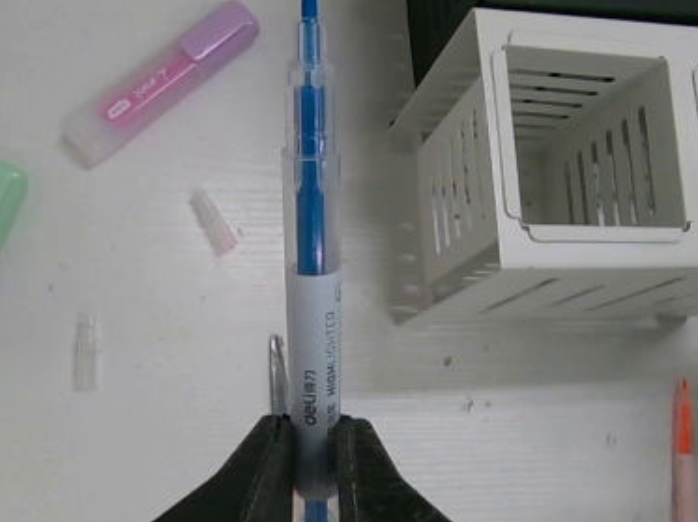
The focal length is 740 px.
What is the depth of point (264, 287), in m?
0.384
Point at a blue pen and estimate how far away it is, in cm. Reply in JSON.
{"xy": [311, 161], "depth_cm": 12.0}
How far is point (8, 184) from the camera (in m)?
0.345
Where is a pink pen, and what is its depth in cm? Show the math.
Location: (161, 83)
Endpoints: (73, 147), (248, 12)
Apparent size = √((248 - 73)² + (147 - 12)²) = 221 px
Actual size ≈ 11.7 cm
Depth = focal length × actual size / apparent size = 740 × 11.7 / 221 = 39.2 cm
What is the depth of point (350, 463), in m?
0.113
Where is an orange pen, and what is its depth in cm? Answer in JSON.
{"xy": [682, 425], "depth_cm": 42.9}
